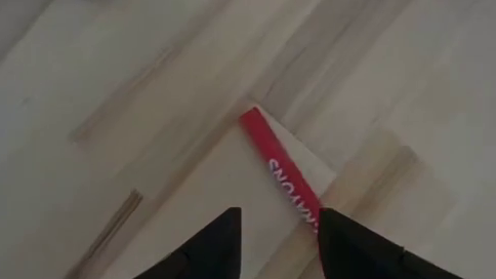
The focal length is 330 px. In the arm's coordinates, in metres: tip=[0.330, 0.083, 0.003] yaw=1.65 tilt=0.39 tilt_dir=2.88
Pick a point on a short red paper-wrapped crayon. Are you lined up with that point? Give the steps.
Short red paper-wrapped crayon: pixel (282, 173)
Where the gripper would land: (277, 221)
Offset right in the picture ~ 0.000 m
Offset up in the picture ~ 0.018 m
Picture right, in the arm's axes = (cos(yaw), sin(yaw)) = (cos(1.65), sin(1.65)) = (-0.079, 0.997)
Picture up, in the arm's axes = (-sin(yaw), cos(yaw)) = (-0.997, -0.079)
Move = offset right * picture right + offset up * picture up = 0.000 * (-0.079, 0.997) + 0.018 * (-0.997, -0.079) = (-0.018, -0.001) m
New position = tip + move = (0.330, 0.083) + (-0.018, -0.001) = (0.312, 0.082) m
Length of the move = sqrt((-0.018)**2 + (-0.001)**2) = 0.018 m
Lined up (within 0.02 m)? 0.018 < 0.02, so yes
